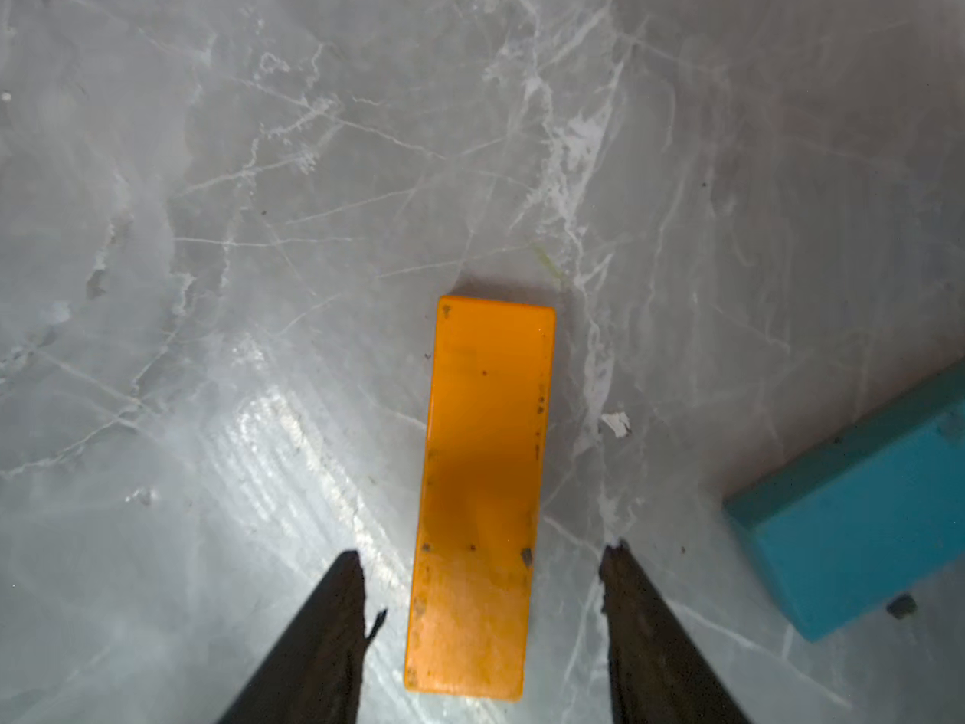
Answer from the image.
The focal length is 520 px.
(1) What distance along the pointing axis separates the jaws from the loose orange block at (482,497) (mm)?
Solution: 26
